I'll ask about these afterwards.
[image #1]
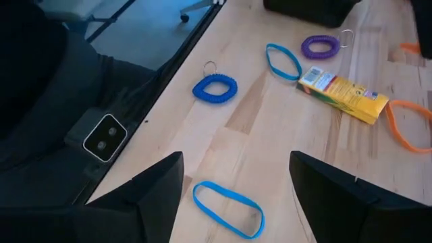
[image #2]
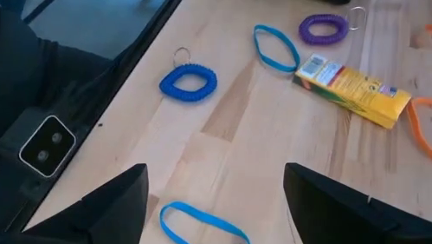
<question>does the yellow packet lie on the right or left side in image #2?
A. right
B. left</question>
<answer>A</answer>
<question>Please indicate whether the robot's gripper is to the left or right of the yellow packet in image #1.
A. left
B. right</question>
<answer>A</answer>
